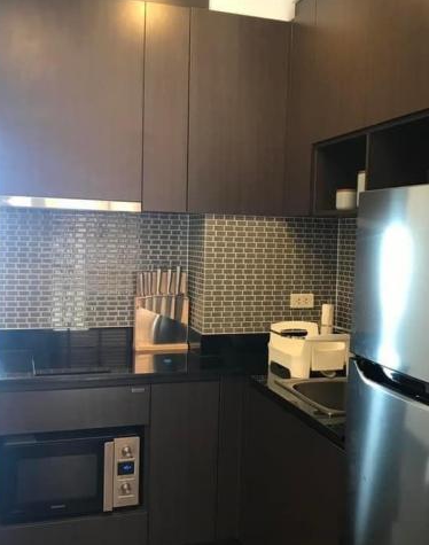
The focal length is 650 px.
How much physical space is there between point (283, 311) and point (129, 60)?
138cm

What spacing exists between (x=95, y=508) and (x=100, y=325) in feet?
3.01

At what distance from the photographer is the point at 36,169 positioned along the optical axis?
9.00 feet

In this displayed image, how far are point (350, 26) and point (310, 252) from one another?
117 centimetres

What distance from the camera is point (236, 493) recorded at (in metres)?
2.82

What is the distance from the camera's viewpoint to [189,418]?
9.00 ft

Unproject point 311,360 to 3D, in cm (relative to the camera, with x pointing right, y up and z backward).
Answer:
(40, -36, -262)

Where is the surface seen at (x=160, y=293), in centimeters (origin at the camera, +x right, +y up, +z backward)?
(-28, -11, -329)

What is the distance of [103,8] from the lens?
2.76 metres

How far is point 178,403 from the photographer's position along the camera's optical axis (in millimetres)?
2726

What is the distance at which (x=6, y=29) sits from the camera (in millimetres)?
2681

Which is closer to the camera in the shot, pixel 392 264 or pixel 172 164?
pixel 392 264

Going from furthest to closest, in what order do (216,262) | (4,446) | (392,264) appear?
(216,262), (4,446), (392,264)

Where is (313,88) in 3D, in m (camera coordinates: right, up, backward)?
(0.42, 0.77, -2.70)

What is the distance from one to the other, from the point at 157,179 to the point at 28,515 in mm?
1492

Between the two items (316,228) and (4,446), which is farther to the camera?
(316,228)

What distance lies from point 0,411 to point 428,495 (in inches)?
67.1

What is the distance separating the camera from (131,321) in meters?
3.30

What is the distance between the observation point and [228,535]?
2.82 m

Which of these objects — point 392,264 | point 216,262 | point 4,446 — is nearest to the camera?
point 392,264

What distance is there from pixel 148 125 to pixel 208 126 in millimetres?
267

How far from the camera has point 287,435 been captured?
91.0 inches

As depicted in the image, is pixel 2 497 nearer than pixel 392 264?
No
